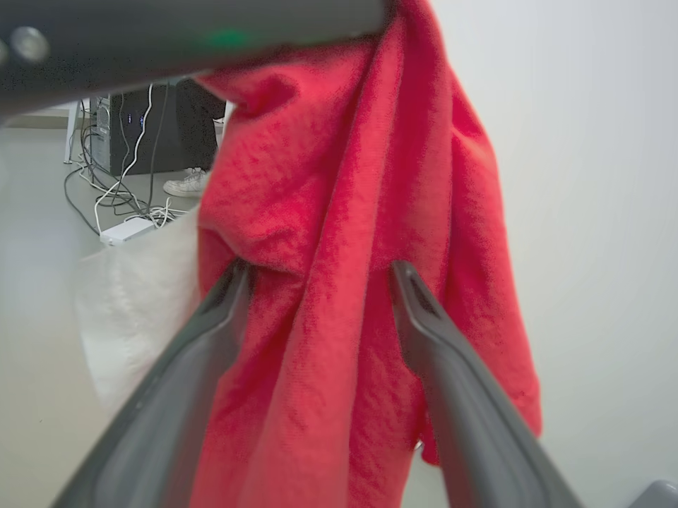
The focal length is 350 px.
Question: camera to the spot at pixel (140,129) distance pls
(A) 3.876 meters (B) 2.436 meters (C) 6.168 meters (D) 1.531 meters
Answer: D

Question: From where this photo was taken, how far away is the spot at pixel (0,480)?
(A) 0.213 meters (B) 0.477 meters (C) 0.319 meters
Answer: B

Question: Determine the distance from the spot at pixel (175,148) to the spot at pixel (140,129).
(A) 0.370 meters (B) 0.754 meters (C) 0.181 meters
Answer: C

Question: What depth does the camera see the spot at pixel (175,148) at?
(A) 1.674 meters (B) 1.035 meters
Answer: A

